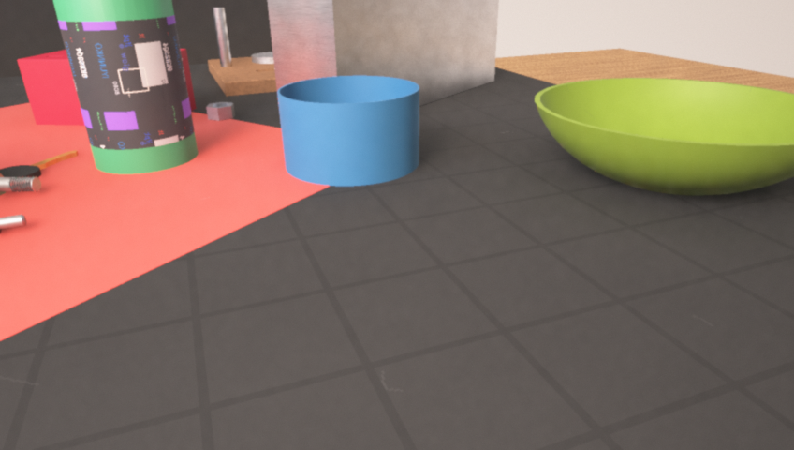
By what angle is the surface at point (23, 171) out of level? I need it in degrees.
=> 1
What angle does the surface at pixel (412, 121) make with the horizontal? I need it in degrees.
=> 90
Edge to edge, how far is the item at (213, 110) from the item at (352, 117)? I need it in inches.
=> 4.5
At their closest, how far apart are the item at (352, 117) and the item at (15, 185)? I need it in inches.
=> 5.1
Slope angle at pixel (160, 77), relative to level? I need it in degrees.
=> 90
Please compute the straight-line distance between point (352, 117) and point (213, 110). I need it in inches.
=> 7.7
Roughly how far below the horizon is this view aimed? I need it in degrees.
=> 25
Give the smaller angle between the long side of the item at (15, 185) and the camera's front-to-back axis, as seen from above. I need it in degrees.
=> 88
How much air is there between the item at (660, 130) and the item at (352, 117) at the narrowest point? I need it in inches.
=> 2.6
